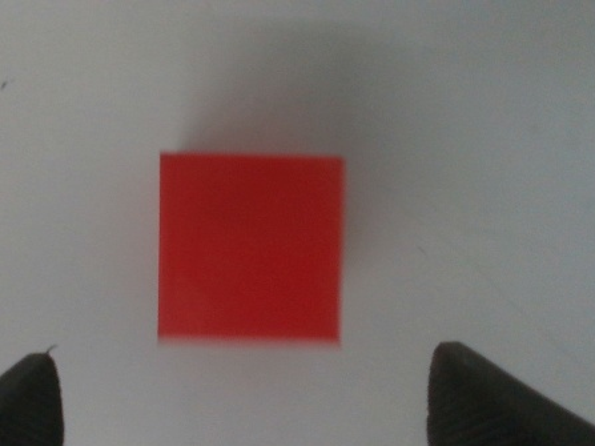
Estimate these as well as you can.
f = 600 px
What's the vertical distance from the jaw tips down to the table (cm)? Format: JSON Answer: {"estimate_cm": 9.6}
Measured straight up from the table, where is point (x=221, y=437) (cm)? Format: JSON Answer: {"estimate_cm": 0.0}
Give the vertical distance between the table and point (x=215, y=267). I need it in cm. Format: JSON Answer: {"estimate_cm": 5.3}
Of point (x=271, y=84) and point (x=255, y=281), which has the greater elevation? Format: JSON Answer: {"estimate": "point (x=255, y=281)"}
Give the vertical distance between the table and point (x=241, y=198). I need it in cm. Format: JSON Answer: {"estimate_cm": 5.2}
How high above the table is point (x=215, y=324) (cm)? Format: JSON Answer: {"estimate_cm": 5.3}
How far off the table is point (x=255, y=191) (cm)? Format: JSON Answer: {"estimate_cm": 5.2}
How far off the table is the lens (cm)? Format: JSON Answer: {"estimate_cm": 21.1}
